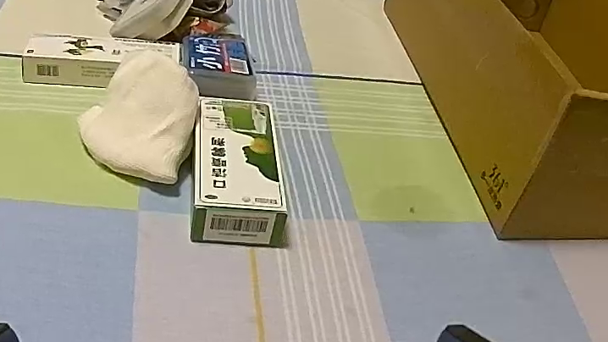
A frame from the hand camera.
### From this photo, how wide is the green-and-white box at pixel (x=238, y=172) in inches? Round it. Tell me briefly.
Approximately 2 inches.

### When you look at this photo, can you tell me which of the two, the white cloth at pixel (x=140, y=134) or the cardboard box at pixel (x=586, y=123), is positioned farther away from the camera that took it? Tell me briefly.
That's the white cloth.

### what is distance of the green-and-white box at pixel (x=238, y=172) to the camera
I need it in inches. Round it. Tell me briefly.
The camera is 16 inches from the green-and-white box at pixel (x=238, y=172).

